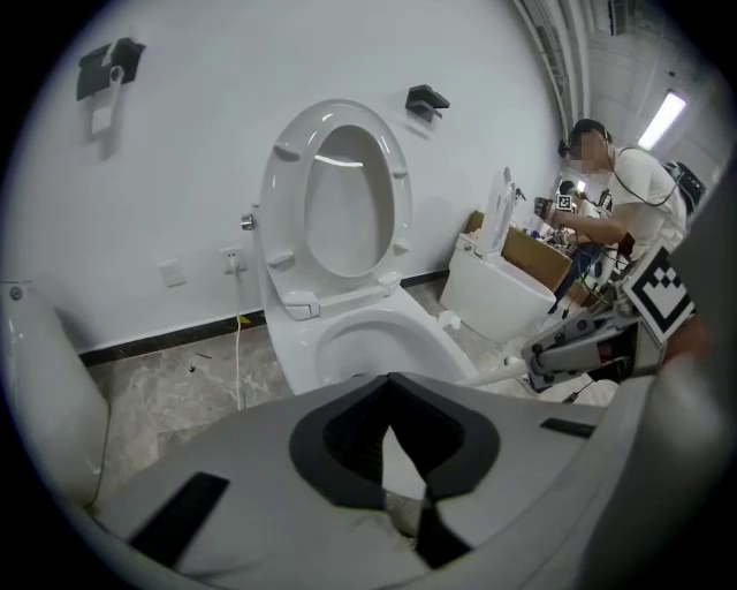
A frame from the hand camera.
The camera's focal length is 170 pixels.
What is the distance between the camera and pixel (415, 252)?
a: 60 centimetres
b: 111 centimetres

b

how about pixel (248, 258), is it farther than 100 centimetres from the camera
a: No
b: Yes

a

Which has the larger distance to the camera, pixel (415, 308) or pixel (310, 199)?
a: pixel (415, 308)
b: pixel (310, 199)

a

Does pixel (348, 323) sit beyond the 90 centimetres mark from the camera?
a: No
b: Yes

a

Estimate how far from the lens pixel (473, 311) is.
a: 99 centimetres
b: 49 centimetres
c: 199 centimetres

a

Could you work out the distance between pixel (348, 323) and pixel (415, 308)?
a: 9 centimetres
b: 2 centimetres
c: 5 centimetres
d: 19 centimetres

d

